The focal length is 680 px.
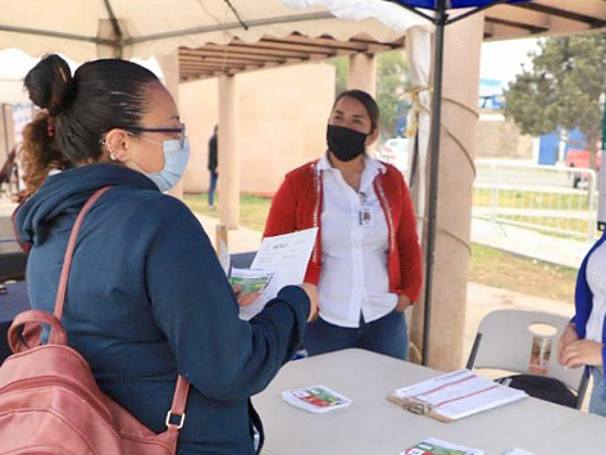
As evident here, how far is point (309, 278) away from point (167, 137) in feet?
4.88

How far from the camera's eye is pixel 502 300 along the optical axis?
6.64 metres

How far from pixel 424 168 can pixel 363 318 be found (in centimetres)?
130

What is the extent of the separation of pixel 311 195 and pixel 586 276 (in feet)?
3.63

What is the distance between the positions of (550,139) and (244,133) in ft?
50.5

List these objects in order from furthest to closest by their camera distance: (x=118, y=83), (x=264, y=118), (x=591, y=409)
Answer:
(x=264, y=118)
(x=591, y=409)
(x=118, y=83)

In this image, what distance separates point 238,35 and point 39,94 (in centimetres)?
326

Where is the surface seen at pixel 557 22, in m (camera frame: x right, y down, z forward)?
(1.90, -1.53, 4.98)

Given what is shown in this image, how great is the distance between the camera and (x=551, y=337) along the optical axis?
249 cm

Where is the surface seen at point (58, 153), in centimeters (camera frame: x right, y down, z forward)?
(-44, -13, 129)

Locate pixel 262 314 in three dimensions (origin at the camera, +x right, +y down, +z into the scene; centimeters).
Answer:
(-7, 16, 126)

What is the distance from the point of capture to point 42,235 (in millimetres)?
1207

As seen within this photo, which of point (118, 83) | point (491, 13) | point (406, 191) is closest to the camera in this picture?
point (118, 83)

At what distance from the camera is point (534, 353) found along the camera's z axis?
2518 millimetres

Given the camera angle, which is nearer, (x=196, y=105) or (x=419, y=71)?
(x=419, y=71)

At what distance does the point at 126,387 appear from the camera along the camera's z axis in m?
1.16

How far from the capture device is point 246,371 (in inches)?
44.3

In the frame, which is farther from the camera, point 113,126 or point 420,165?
point 420,165

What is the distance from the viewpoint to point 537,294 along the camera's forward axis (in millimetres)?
7062

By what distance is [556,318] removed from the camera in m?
2.52

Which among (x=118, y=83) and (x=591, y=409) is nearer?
(x=118, y=83)

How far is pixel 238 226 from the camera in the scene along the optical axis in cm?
1143

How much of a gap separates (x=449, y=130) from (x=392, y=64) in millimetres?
30433
